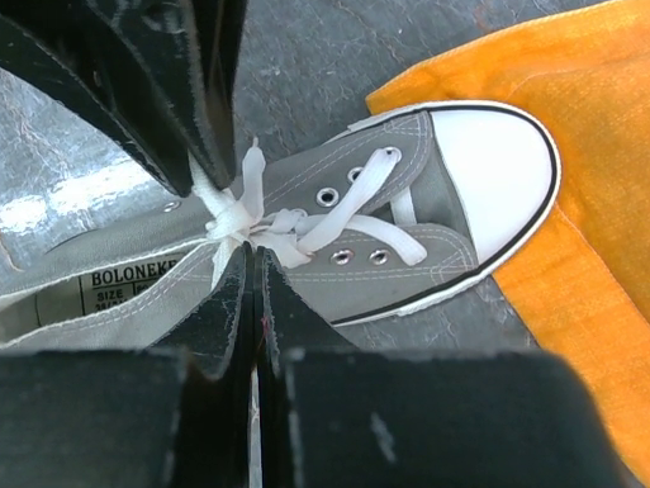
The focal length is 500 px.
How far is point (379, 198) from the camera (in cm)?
20.4
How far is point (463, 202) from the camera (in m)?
0.209
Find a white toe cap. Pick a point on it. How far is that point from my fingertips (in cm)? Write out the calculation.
Where the fingertips would meet: at (255, 261), depth ≈ 14.9 cm
White toe cap: at (497, 154), depth ≈ 21.2 cm
Ahead = object depth − fingertip depth = 21.2 − 14.9 = 6.3 cm
Right of the fingertips ≈ 10.3 cm
Down from the fingertips ≈ -3.7 cm
Distance = √(ahead² + right² + down²) = √(6.3² + 10.3² + (-3.7)²) = 12.6 cm
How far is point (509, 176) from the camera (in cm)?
21.2
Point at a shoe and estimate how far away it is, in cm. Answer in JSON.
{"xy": [389, 217], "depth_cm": 21.3}
